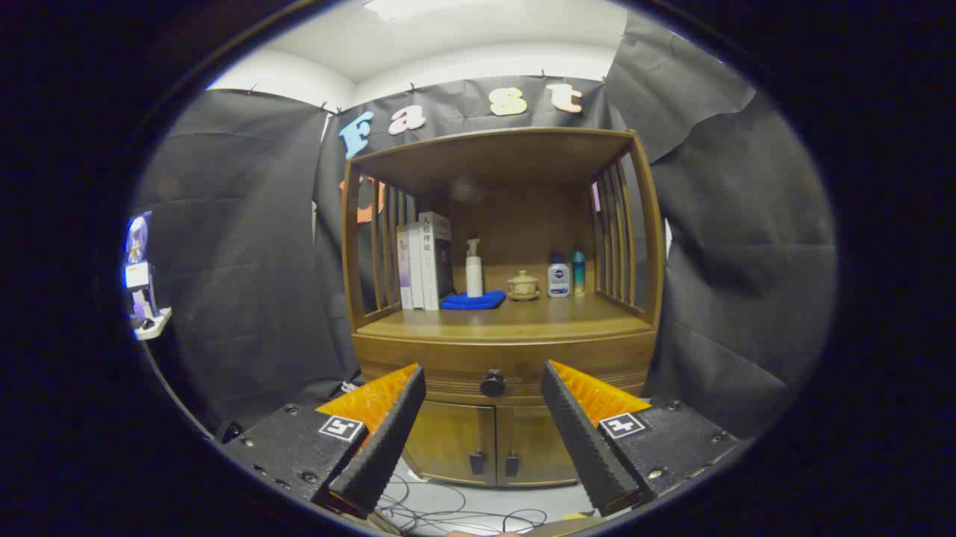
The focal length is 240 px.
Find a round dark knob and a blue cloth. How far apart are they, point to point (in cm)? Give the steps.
Round dark knob: at (493, 385), depth ≈ 31.1 cm
Blue cloth: at (456, 303), depth ≈ 57.7 cm
Offset across the image ≈ 12.9 cm
Depth offset = 57.7 - 31.1 = 26.6 cm
Straight-line distance = √(offset across the image² + depth offset²) = √(12.9² + 26.6²) = 29.6 cm
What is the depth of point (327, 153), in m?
0.962
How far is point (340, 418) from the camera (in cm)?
6.5
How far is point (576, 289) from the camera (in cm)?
66.2
